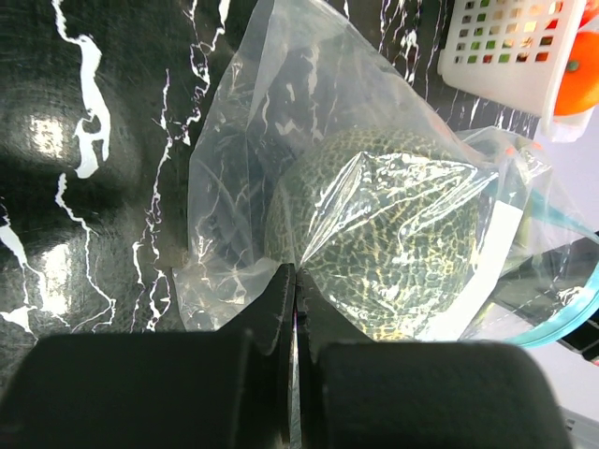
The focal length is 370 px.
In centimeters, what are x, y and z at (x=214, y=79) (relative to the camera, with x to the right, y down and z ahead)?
(-4.2, -7.2, 17.6)

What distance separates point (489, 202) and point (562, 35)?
174 mm

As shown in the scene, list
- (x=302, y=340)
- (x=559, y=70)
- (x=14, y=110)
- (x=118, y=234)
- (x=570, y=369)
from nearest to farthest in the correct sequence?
(x=302, y=340) < (x=14, y=110) < (x=118, y=234) < (x=559, y=70) < (x=570, y=369)

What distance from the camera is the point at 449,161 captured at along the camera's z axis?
6.12 inches

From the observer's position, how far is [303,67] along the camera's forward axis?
0.217 m

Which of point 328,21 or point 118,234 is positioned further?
point 328,21

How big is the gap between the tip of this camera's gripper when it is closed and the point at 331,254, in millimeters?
17

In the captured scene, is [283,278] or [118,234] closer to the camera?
[283,278]

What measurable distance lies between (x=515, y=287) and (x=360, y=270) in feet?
0.461

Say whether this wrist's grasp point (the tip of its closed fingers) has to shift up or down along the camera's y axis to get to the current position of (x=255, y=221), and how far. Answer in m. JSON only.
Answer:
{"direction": "up", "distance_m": 0.023}

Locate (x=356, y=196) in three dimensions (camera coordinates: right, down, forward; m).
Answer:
(0.022, -0.013, 0.148)

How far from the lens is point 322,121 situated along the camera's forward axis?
229 mm

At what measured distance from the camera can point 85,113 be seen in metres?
0.139

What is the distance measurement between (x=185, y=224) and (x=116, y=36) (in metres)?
0.088

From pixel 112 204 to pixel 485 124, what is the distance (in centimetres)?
48.4

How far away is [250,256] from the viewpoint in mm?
217

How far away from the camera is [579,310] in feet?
0.731

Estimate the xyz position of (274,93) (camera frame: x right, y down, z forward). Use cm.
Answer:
(-1.5, -7.7, 20.8)

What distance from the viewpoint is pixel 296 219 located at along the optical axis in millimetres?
154

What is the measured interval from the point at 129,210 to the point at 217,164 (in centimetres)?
5.1

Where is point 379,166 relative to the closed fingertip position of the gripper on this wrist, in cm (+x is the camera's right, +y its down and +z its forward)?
(3.4, -4.4, 0.2)

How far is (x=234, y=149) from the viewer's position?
19.8 cm

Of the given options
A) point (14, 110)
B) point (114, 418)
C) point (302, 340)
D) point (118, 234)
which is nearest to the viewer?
point (114, 418)

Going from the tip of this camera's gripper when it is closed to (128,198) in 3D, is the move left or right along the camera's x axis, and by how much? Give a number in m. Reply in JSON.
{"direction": "left", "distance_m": 0.075}

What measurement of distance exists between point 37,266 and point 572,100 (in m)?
0.431

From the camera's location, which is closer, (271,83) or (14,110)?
(14,110)

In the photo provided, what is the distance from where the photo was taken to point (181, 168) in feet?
0.580
